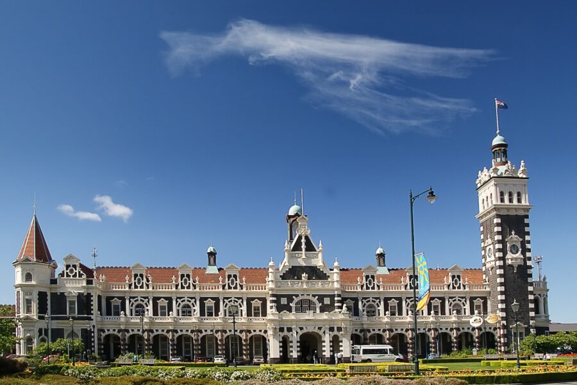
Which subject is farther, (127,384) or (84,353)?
(84,353)

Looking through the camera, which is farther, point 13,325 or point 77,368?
point 13,325

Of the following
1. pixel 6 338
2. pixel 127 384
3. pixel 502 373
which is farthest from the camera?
pixel 6 338

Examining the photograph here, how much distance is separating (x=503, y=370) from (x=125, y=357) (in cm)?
4113

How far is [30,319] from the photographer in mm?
78812

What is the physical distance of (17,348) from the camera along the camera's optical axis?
79.1 meters

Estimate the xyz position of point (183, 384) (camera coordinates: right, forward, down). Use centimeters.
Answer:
(-556, 3784, 1018)

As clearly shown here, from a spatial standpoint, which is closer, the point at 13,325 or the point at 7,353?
the point at 13,325

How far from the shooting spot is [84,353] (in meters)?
79.8

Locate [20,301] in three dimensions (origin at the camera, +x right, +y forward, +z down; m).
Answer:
(-29.93, 79.62, 12.12)

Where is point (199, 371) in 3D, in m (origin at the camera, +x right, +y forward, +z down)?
(-5.64, 45.31, 11.37)

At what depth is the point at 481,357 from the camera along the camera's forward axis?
248 feet

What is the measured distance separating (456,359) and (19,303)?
48.0 m

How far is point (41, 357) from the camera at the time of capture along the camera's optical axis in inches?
2886

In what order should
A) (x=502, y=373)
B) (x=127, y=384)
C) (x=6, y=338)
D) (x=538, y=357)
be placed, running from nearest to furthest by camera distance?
(x=127, y=384)
(x=502, y=373)
(x=6, y=338)
(x=538, y=357)

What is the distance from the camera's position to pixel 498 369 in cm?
5197

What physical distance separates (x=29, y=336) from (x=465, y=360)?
4725 centimetres

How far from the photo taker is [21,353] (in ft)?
257

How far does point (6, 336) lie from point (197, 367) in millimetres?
17146

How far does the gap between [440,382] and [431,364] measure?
98.2 ft

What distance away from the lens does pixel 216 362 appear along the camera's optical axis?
74.7 metres

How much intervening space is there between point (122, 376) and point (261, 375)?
8.29m

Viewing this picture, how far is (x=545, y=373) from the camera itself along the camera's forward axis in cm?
4456
